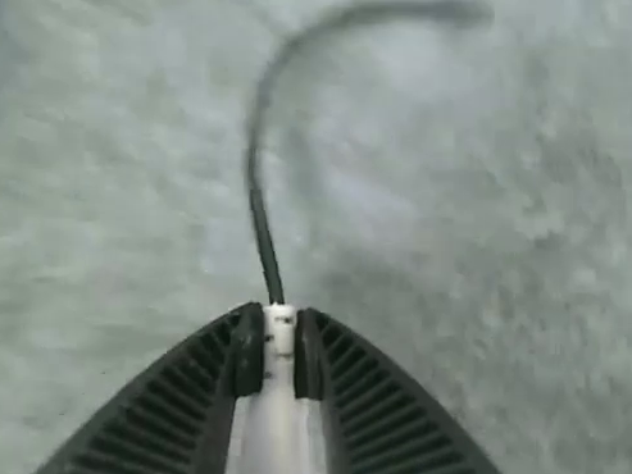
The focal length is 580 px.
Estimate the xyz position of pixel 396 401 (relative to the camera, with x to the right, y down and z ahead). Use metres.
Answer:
(0.014, 0.028, 0.099)

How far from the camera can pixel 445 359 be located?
0.555ft

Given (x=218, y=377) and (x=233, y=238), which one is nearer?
(x=218, y=377)

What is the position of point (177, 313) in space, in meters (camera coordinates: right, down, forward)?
(-0.037, 0.021, 0.157)

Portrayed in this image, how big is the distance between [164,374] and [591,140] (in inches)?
5.42

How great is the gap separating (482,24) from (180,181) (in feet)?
0.31

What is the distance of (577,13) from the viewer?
0.547ft

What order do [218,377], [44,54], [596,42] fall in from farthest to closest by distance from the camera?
[596,42] > [44,54] > [218,377]

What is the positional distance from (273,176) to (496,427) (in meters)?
0.10

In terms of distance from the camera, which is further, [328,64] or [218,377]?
[328,64]

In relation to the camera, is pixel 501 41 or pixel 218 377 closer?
pixel 218 377

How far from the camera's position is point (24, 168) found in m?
0.15

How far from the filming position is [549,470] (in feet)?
0.58

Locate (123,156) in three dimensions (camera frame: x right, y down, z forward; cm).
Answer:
(-5.0, -2.1, 15.2)

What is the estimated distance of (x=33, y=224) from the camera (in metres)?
0.15

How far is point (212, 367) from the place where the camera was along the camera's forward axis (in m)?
0.11

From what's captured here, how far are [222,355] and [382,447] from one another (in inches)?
1.44

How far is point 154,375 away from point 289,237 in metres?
0.07

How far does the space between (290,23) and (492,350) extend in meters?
0.11

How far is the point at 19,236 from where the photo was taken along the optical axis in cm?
15.0

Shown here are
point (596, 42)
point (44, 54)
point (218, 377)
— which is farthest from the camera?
point (596, 42)

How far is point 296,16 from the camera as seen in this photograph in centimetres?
15.5

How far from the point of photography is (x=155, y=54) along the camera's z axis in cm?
15.1
